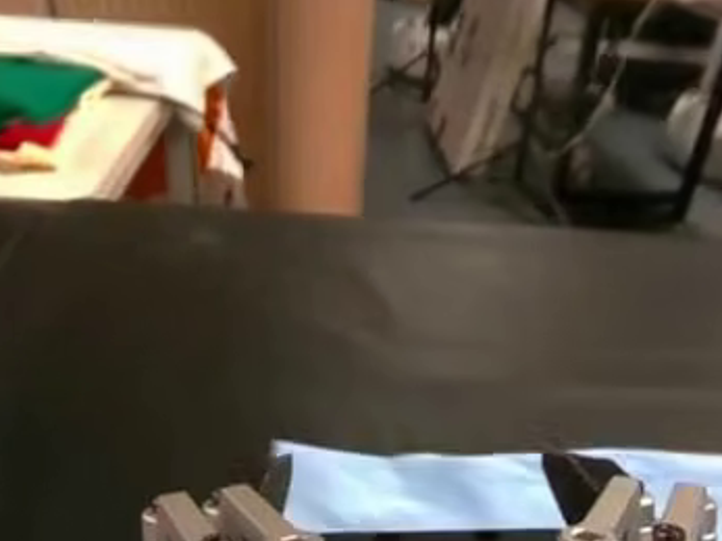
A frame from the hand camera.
Operator: Along the viewing direction, how far away is the spot at pixel column 390, row 292?
Robot: approx. 45.7 centimetres
Operator: If I'm looking through this camera, how far away is the spot at pixel column 300, row 136?
Robot: approx. 171.2 centimetres
Operator: How far apart are the spot at pixel column 311, row 444 and the spot at pixel column 533, row 179 in real space, point to point?
Robot: approx. 230.4 centimetres
Operator: The spot at pixel column 311, row 444 — depth?
Robot: approx. 33.8 centimetres
Operator: Which of the spot at pixel column 646, row 302 and the spot at pixel column 177, row 98 is at the front, depth-wise?
Robot: the spot at pixel column 646, row 302
Operator: What depth would a depth sensor at the camera report for the spot at pixel column 533, row 179?
Robot: approx. 250.5 centimetres
Operator: In this image, is the spot at pixel column 48, row 86 over 100 centimetres away from the camera?
Robot: no
